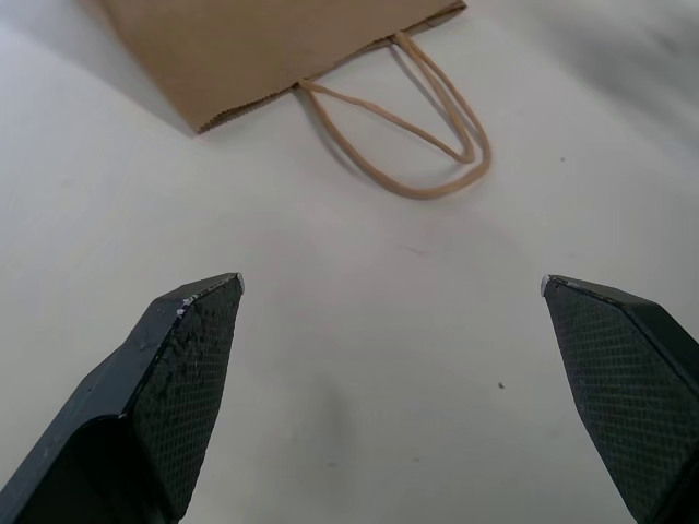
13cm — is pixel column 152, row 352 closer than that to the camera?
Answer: yes
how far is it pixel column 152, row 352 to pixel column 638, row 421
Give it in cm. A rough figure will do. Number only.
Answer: 8
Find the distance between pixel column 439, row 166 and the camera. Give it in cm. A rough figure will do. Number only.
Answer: 21
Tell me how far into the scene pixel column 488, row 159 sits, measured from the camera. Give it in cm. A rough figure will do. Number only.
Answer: 22
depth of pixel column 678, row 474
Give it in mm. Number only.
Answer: 60
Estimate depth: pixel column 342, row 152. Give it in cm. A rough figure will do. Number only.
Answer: 21
